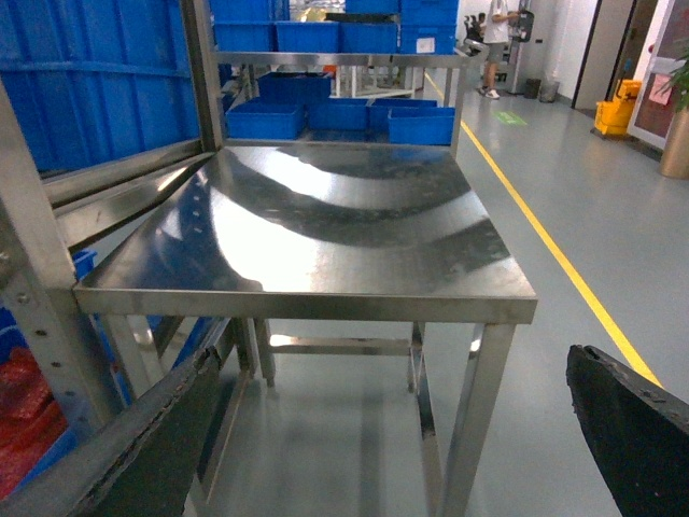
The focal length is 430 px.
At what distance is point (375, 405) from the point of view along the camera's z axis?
4.464 feet

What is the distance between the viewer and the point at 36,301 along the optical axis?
0.466 m

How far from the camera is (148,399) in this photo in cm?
8.0

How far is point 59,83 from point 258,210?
0.370m

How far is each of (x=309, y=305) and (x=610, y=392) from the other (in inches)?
16.92

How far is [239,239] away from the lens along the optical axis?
0.622m

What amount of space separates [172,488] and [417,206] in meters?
0.687

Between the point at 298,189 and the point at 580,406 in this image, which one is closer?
the point at 580,406

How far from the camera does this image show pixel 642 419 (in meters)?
0.078

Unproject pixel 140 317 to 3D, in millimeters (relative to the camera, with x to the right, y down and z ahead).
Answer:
(-272, 64, 556)

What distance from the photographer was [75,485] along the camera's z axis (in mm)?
61

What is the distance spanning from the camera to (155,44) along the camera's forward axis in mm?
877

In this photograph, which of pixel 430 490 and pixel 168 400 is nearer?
pixel 168 400

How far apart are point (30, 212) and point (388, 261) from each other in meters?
0.398

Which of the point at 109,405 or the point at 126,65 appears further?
the point at 126,65

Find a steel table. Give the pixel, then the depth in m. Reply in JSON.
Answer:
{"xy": [313, 296], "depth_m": 0.497}

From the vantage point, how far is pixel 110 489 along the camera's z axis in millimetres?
62

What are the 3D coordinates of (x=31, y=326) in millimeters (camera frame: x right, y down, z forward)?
(-359, 67, 485)
